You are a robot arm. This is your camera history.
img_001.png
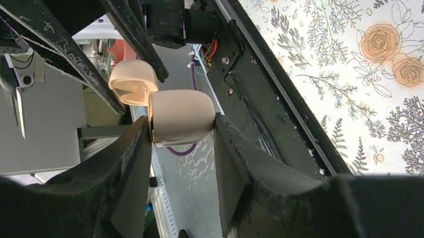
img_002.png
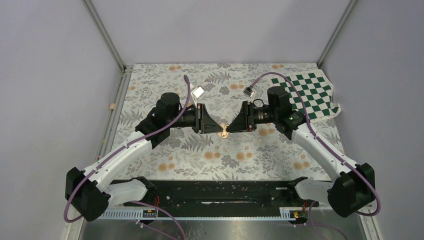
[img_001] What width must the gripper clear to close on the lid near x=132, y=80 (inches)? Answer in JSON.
{"answer_in": 0.9}

